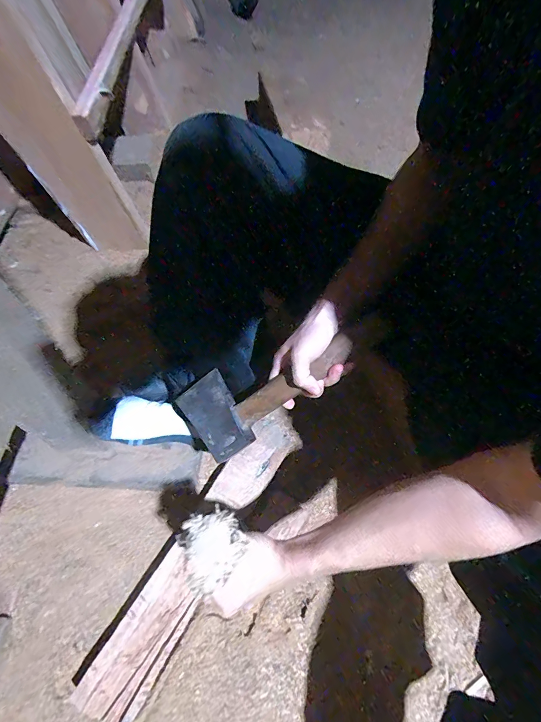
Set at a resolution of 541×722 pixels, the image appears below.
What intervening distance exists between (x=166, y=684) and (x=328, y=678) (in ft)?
0.72

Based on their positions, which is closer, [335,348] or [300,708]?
[335,348]

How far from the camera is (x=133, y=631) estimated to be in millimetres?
475

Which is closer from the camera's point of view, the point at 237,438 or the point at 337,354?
the point at 337,354

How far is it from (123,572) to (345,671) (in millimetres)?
348

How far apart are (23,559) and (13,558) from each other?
0.047 ft

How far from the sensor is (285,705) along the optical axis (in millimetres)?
457

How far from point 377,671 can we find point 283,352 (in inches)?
18.07

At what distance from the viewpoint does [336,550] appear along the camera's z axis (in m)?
0.34

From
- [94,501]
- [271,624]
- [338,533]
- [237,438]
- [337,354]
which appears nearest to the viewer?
[338,533]

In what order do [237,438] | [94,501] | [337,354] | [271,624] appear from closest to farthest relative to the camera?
[337,354], [237,438], [271,624], [94,501]

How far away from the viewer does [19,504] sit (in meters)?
0.56

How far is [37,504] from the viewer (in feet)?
1.86

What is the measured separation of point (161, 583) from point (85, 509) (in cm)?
17.8

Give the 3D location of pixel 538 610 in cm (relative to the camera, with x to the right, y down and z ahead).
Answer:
(24.1, 22.3, 32.0)

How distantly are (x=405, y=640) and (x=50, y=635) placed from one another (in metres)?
0.50

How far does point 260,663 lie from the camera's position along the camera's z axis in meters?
0.48

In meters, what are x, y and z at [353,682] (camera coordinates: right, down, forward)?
(0.114, 0.440, 0.488)

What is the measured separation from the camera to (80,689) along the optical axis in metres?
0.44

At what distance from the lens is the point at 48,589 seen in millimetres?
521

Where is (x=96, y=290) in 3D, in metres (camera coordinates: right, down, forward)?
(-0.225, -0.092, 0.462)

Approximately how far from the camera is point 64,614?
509 millimetres

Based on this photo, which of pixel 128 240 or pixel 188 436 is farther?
pixel 188 436
